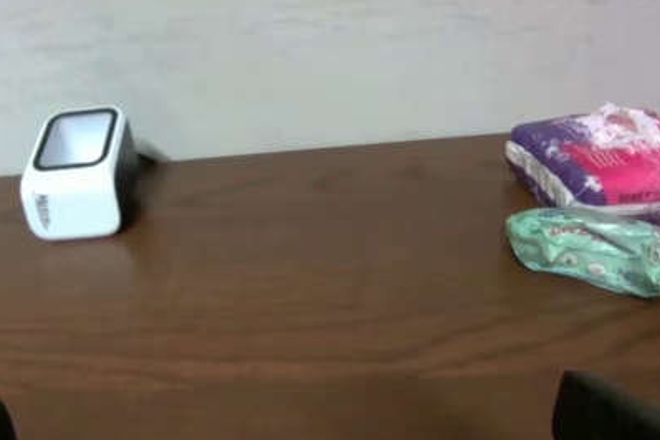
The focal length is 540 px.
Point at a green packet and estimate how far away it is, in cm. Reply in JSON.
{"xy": [612, 250], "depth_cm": 34.9}
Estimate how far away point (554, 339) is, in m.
0.329
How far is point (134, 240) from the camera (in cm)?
49.1
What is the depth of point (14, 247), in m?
0.505
